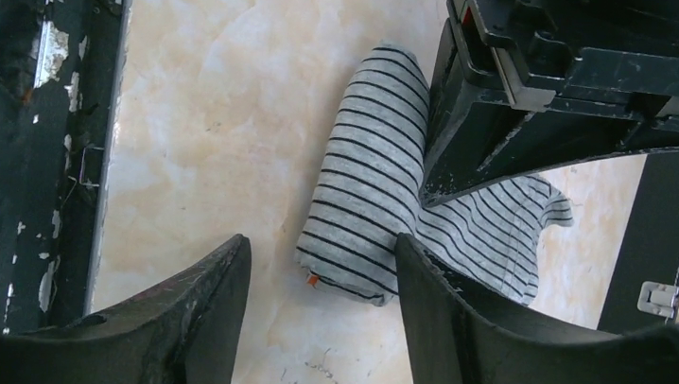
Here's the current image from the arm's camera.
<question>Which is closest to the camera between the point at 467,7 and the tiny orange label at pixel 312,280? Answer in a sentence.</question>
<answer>That would be the point at 467,7.</answer>
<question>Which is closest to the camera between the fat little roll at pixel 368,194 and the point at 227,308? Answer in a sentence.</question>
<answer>That would be the point at 227,308.</answer>
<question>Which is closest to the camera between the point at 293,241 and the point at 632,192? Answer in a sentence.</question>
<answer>That would be the point at 293,241.</answer>
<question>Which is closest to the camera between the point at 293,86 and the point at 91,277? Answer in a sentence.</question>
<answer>That would be the point at 91,277.</answer>
